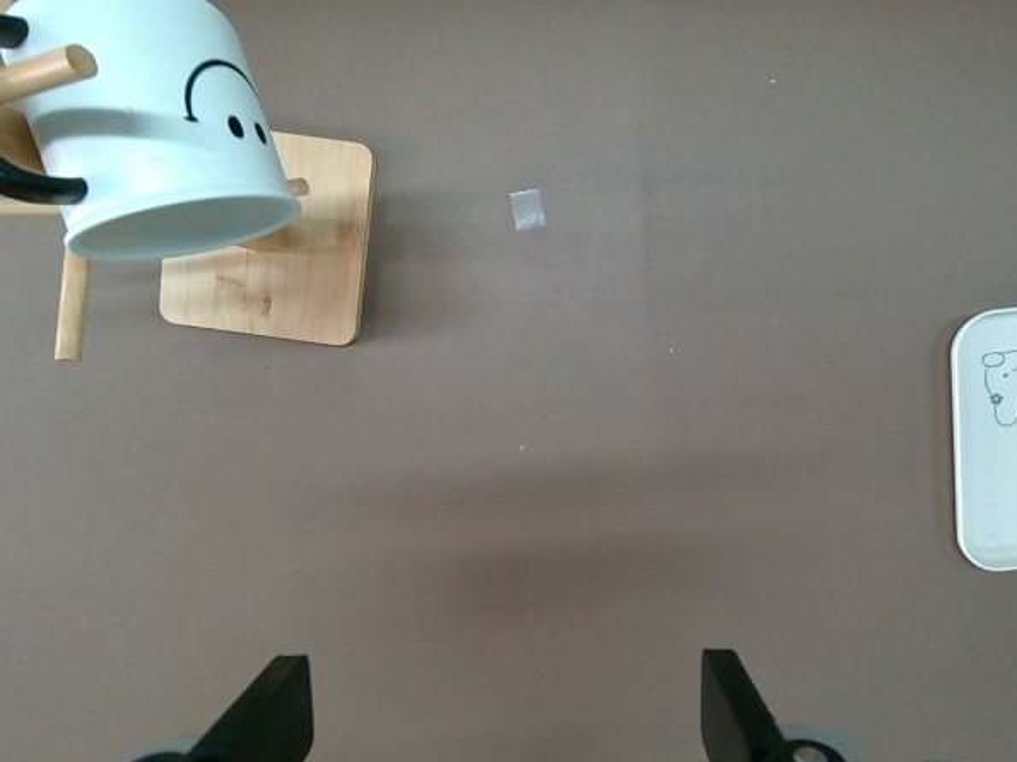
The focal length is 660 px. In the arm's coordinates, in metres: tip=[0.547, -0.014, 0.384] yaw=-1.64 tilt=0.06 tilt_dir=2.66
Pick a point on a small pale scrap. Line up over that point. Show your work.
Small pale scrap: pixel (530, 217)
Spot straight below the gripper: (551, 426)
Gap right in the image: about -0.014 m
Gap up in the image: about 0.168 m
Image right, in the arm's axes = (cos(yaw), sin(yaw)) = (cos(-1.64), sin(-1.64)) = (-0.069, -0.998)
Image up, in the arm's axes = (-sin(yaw), cos(yaw)) = (0.998, -0.069)
Move = gap right * image right + gap up * image up = -0.014 * (-0.069, -0.998) + 0.168 * (0.998, -0.069) = (0.169, 0.002) m
New position = tip + move = (0.547, -0.014) + (0.169, 0.002) = (0.716, -0.012) m
Length of the move = sqrt(0.169^2 + 0.002^2) = 0.169 m
Lined up to begin with (within 0.02 m)? 0.169 >= 0.02, so no
